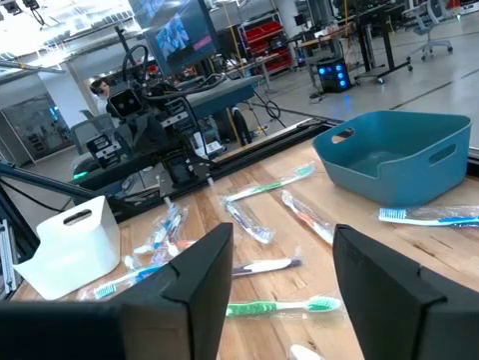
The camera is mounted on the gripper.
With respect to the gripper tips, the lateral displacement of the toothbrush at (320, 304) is 5.4cm right.
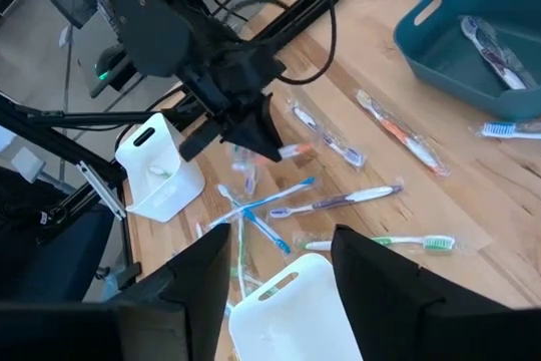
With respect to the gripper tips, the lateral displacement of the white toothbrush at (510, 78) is 30.5cm right.
